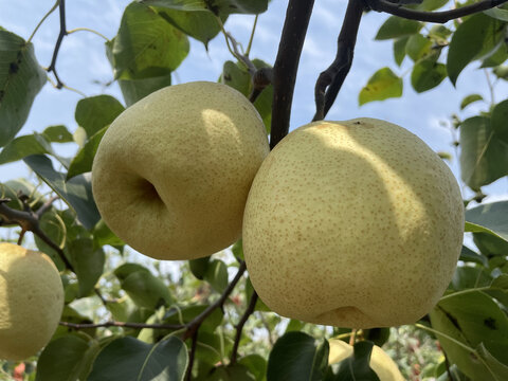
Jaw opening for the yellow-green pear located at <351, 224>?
90 mm
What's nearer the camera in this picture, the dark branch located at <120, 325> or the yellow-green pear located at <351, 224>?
The yellow-green pear
